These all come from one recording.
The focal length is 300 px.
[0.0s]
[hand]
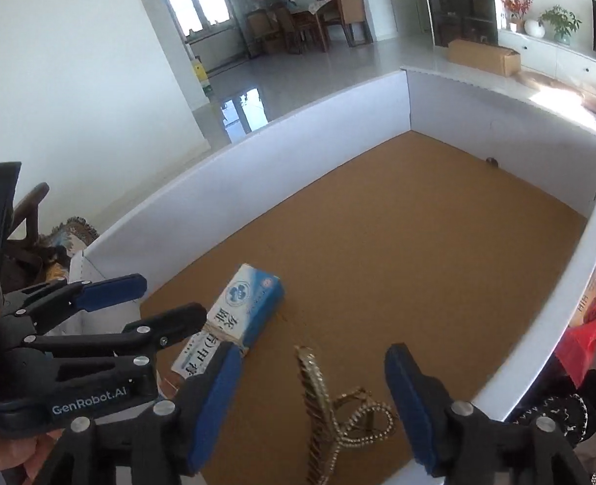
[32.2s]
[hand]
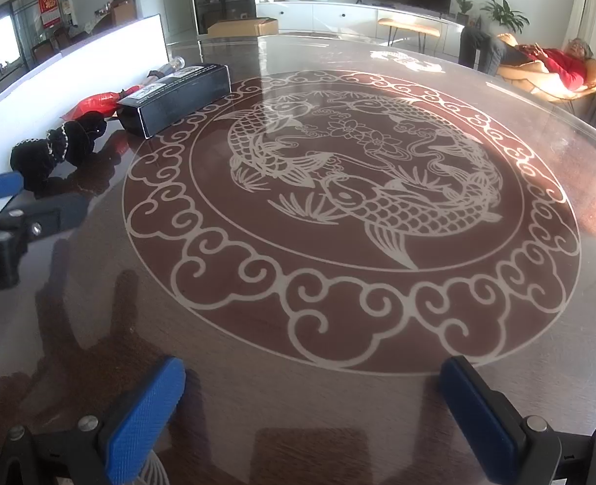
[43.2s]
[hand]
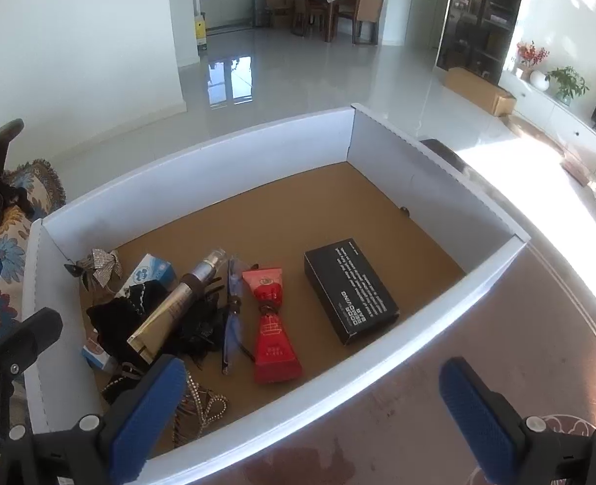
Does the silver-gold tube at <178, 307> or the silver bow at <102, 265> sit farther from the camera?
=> the silver bow
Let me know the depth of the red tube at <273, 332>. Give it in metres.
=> 0.279 m
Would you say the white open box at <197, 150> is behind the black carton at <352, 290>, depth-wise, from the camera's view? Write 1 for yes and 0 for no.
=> 1
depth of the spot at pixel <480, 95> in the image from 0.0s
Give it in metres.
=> 0.265 m
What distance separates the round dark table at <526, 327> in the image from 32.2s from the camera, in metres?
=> 0.113 m
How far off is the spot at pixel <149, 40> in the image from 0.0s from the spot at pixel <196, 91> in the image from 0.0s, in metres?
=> 1.594 m
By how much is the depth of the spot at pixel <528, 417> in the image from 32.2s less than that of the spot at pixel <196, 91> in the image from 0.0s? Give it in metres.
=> 2.792 m
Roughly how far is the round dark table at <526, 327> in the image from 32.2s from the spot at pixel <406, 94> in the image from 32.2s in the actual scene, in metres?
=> 0.255 m
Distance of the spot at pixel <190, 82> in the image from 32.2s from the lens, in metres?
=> 0.237 m
